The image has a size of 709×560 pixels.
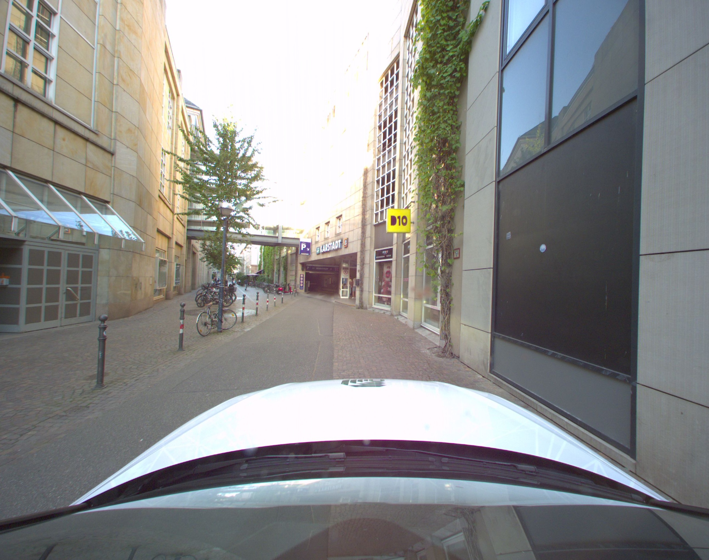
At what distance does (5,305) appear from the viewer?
21.9ft

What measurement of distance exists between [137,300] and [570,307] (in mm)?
13492

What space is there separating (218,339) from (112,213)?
19.6ft

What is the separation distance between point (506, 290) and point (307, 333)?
5.57 metres

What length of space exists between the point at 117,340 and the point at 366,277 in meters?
10.6

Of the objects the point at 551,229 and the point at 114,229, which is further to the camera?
the point at 114,229

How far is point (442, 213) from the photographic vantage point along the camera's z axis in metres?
5.84

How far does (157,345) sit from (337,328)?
4677 millimetres

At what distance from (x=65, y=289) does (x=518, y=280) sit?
1140 centimetres

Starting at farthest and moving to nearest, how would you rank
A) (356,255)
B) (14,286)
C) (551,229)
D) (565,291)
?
1. (356,255)
2. (14,286)
3. (551,229)
4. (565,291)

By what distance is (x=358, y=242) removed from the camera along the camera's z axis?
15884 mm

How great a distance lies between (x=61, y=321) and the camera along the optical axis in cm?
757

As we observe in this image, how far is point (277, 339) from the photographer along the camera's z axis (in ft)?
23.0

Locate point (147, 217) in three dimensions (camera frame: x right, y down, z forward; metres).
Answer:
(-9.06, -2.58, 11.36)

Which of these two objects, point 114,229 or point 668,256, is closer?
point 668,256

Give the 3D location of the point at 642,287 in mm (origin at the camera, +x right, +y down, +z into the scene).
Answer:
(2231, 73, 2095)

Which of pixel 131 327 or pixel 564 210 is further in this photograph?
pixel 131 327

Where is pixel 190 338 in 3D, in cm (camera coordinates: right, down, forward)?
(-445, 157, 697)

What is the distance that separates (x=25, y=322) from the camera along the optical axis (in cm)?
672

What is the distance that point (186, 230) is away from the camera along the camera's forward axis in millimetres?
22466

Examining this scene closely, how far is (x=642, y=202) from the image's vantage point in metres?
2.12

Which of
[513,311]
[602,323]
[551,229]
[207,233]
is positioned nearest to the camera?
[602,323]

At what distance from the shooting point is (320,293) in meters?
29.3
